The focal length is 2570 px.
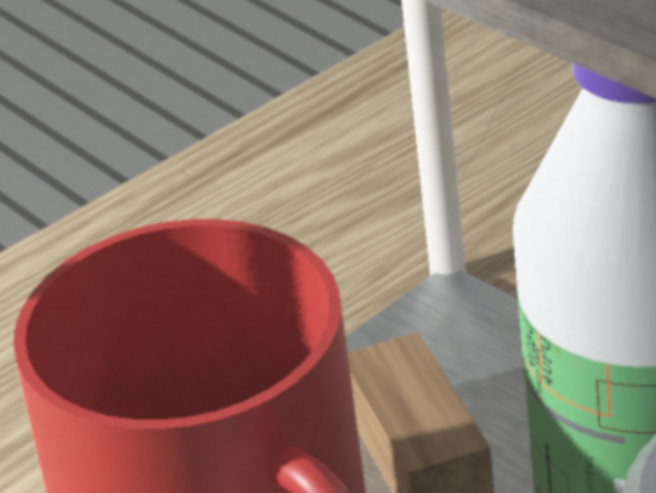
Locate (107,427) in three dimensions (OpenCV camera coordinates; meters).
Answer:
(-0.052, 0.042, 0.600)

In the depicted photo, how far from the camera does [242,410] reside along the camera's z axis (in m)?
0.599

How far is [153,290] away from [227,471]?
78 mm

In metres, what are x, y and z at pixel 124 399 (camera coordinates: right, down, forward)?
(-0.054, 0.041, 0.685)

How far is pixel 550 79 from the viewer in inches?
35.75

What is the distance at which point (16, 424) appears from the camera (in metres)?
0.789

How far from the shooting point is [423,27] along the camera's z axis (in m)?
0.760

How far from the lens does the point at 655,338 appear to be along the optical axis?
59.4 cm

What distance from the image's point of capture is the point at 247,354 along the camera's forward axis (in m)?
0.682

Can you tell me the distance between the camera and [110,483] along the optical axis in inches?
24.11

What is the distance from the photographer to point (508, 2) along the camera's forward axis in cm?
38.4

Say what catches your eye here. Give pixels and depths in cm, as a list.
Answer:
- block (420, 434): 72.1 cm
